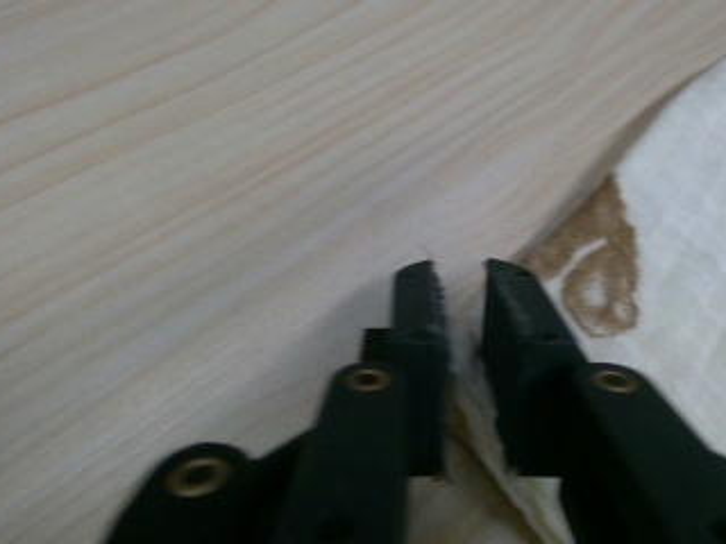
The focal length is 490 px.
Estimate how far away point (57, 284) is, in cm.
11.2
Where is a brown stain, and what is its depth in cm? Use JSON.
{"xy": [600, 286], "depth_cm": 10.0}
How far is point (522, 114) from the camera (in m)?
0.14
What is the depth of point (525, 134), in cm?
14.2
